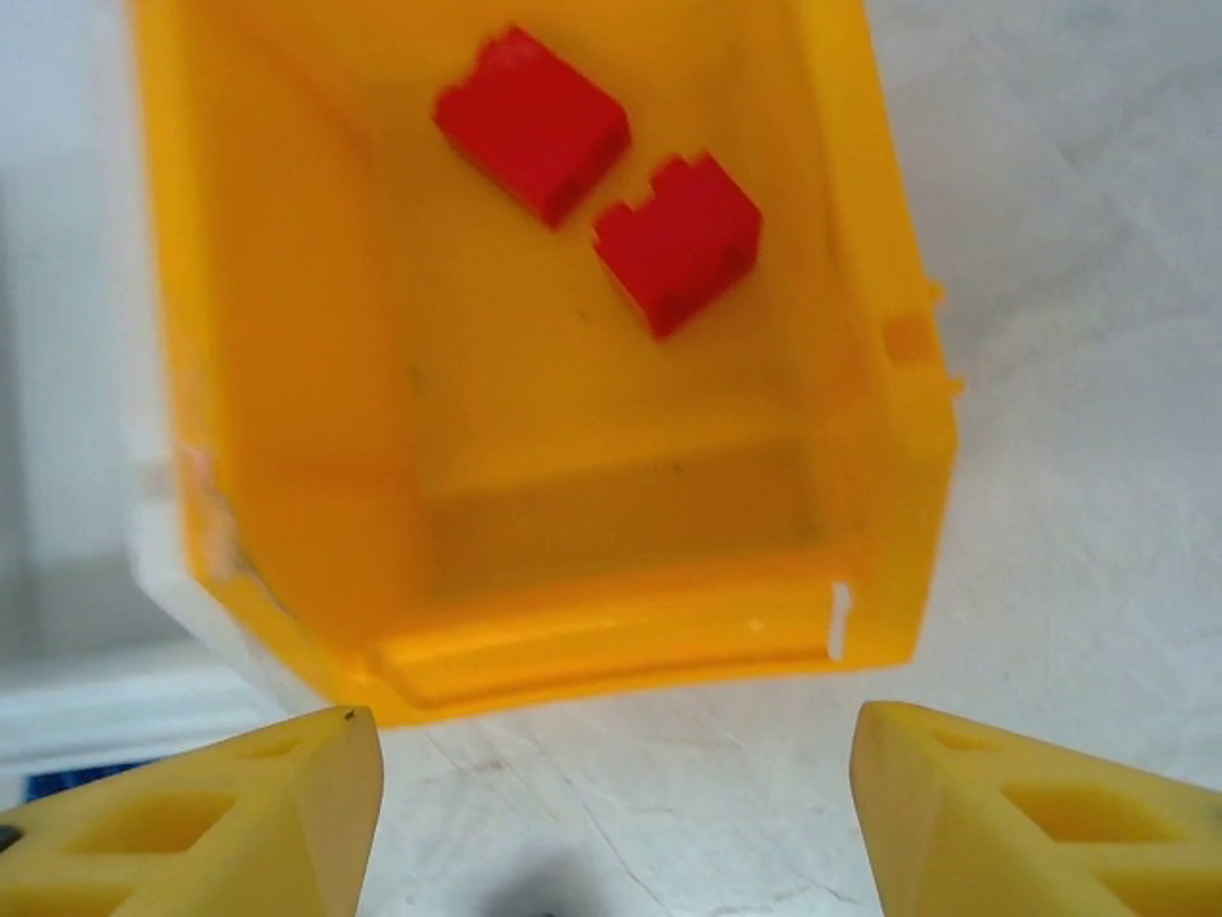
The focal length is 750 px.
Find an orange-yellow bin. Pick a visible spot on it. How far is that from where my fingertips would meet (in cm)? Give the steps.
Where the fingertips would meet: at (614, 744), depth ≈ 9.3 cm
Orange-yellow bin: at (468, 497), depth ≈ 19.5 cm
Forward = object depth - fingertip depth = 19.5 - 9.3 = 10.2 cm
Right of the fingertips ≈ -3.6 cm
Down from the fingertips ≈ -2.6 cm
Straight-line distance = sqrt(forward^2 + right^2 + down^2) = sqrt(10.2^2 + (-3.6)^2 + (-2.6)^2) = 11.1 cm
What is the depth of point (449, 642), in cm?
14.8
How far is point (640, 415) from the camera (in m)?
0.19
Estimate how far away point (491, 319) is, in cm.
19.7
